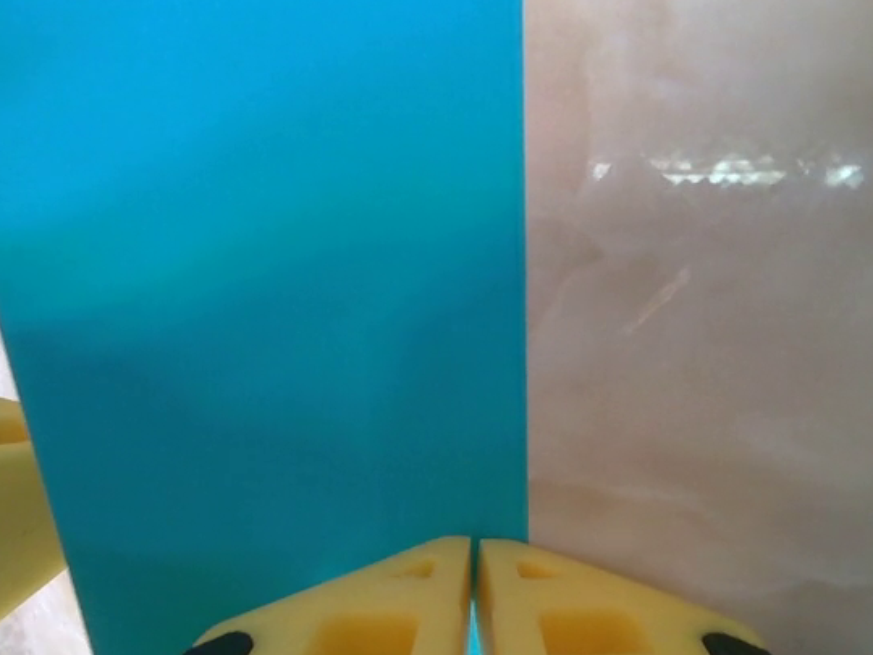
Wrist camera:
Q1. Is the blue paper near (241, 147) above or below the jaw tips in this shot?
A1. above

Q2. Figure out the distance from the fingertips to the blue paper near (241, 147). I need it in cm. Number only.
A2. 6.7

